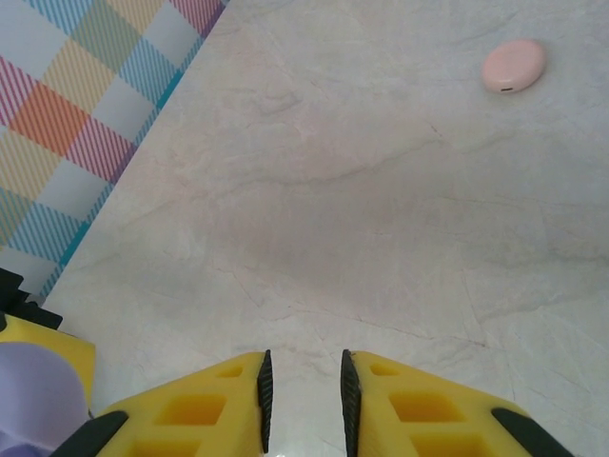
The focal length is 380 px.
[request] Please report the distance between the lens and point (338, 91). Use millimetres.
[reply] 450 millimetres
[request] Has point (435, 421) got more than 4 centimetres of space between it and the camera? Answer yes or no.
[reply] yes
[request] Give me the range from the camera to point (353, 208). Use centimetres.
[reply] 37.1 centimetres
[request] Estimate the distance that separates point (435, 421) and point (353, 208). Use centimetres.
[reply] 30.9 centimetres
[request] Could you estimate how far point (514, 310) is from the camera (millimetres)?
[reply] 263 millimetres
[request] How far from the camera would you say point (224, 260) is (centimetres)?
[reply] 43.8 centimetres
